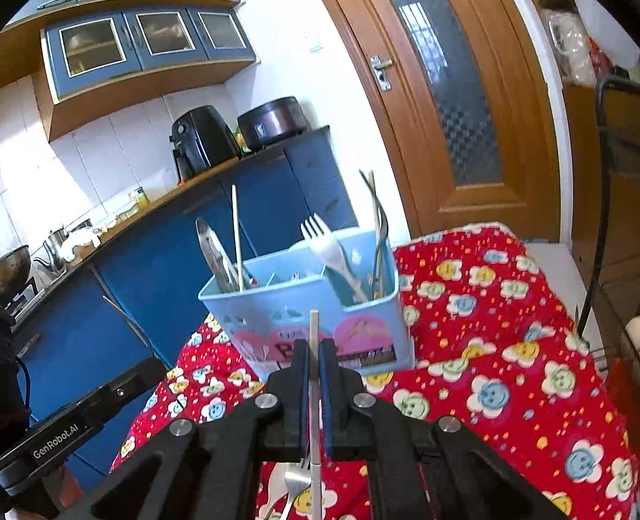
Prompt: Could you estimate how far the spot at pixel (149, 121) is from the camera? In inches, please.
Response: Approx. 40.7 in.

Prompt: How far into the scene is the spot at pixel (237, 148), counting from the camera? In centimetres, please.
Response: Approx. 107.8 cm.

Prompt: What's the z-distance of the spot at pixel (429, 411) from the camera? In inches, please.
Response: Approx. 7.9 in.

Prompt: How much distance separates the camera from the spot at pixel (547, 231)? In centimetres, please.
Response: Approx. 106.2 cm.

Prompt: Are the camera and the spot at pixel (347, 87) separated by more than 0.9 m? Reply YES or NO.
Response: YES.

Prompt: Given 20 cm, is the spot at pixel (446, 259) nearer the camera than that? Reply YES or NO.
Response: NO.

